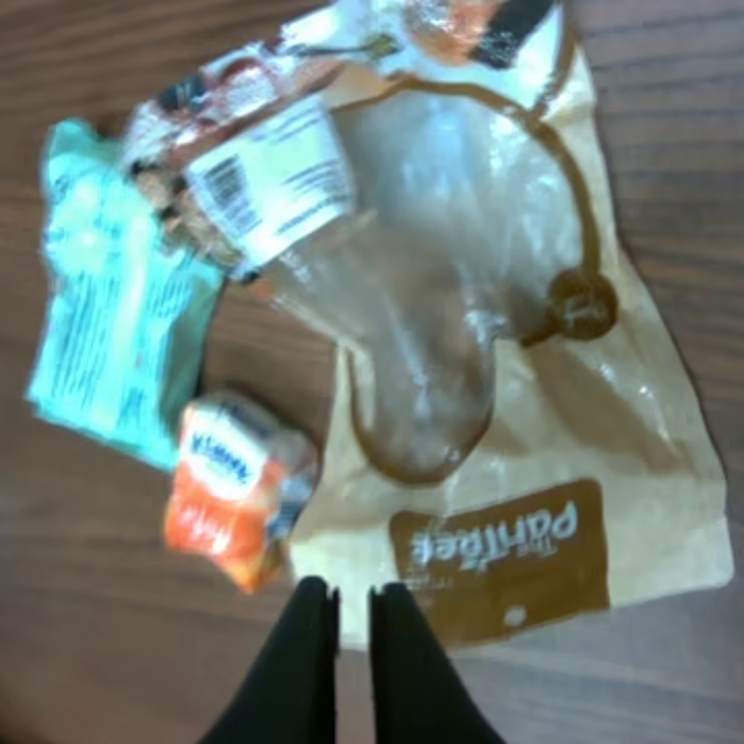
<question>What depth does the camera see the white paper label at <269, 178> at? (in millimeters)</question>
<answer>208</answer>
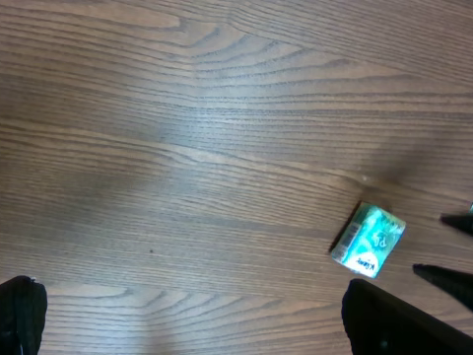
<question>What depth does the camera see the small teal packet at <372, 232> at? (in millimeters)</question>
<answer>353</answer>
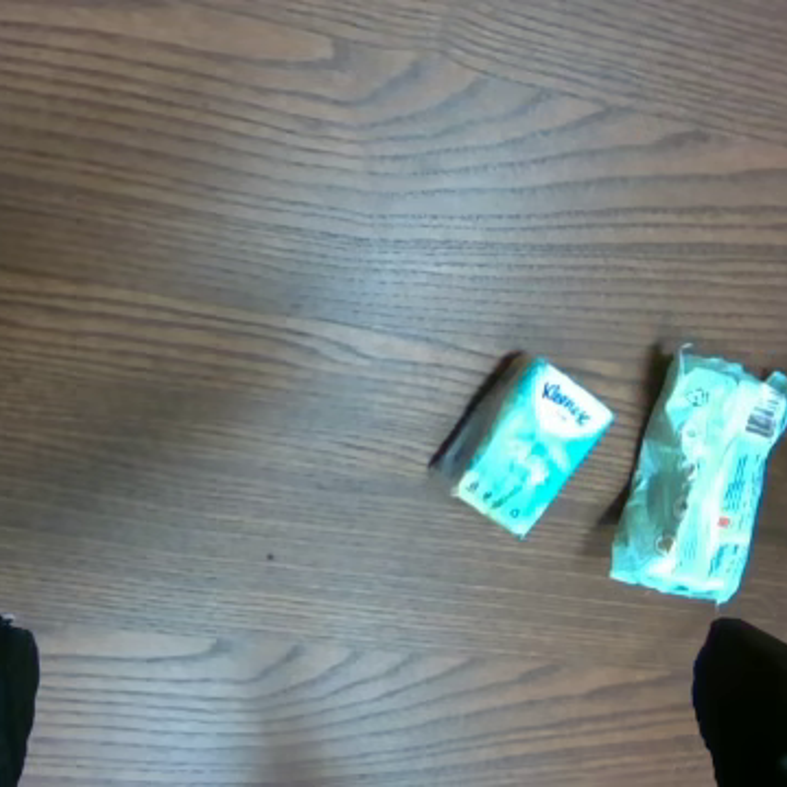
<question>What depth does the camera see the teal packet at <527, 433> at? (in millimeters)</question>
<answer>324</answer>
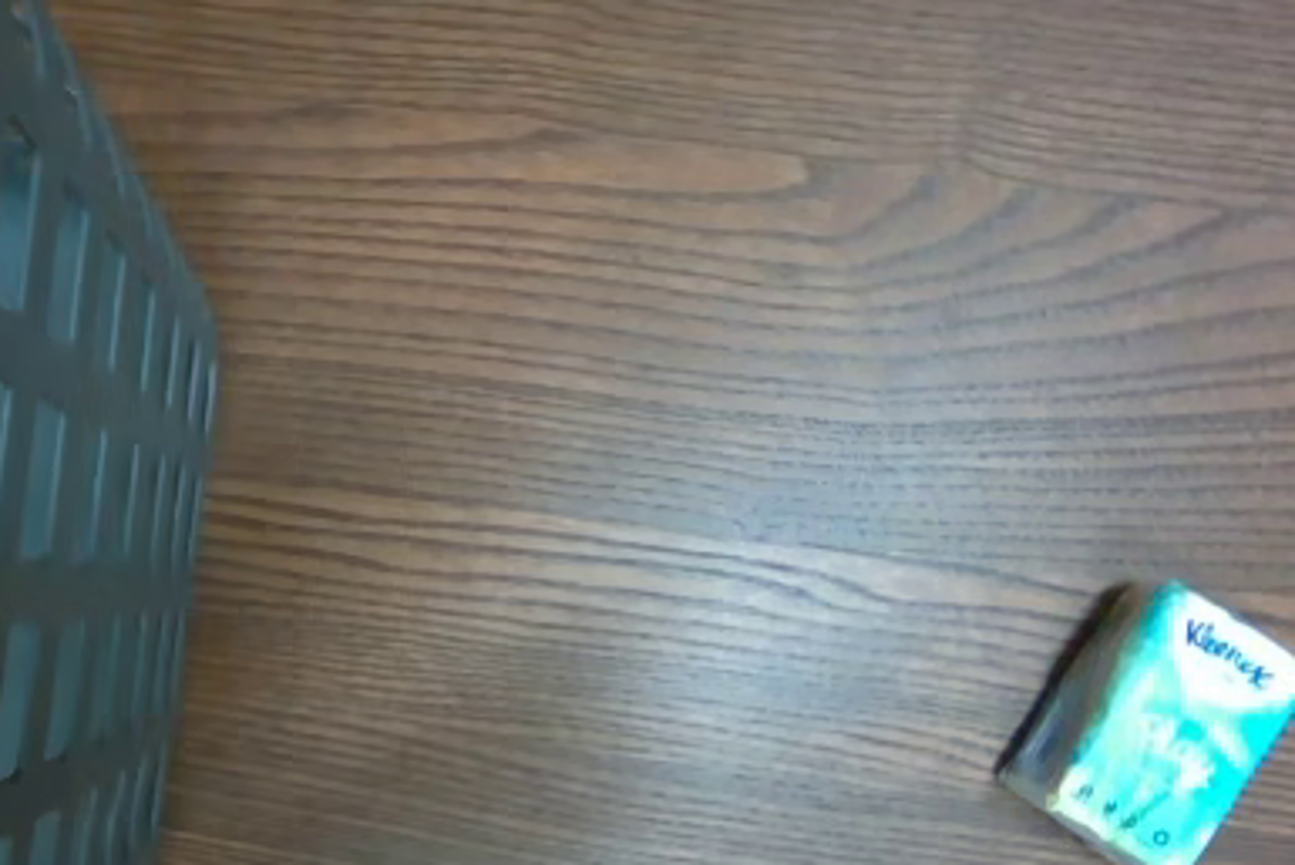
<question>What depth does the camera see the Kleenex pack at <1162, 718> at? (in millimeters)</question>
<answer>306</answer>
